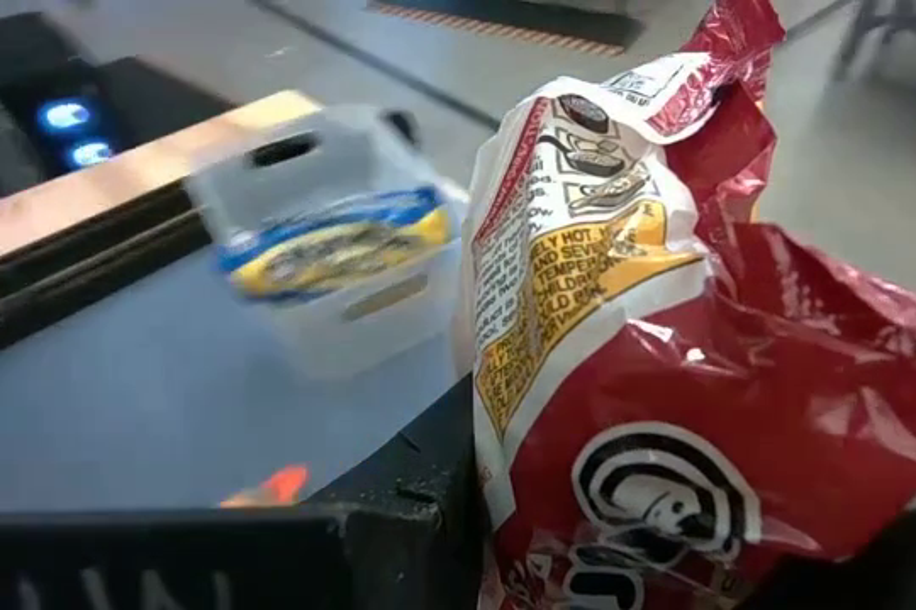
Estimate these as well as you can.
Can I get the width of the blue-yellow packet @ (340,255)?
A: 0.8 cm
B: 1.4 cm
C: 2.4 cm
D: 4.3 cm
D
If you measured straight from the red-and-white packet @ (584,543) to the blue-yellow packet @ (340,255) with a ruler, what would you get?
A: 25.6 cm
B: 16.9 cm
A
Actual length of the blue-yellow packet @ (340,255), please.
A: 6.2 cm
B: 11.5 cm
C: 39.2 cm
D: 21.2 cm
B
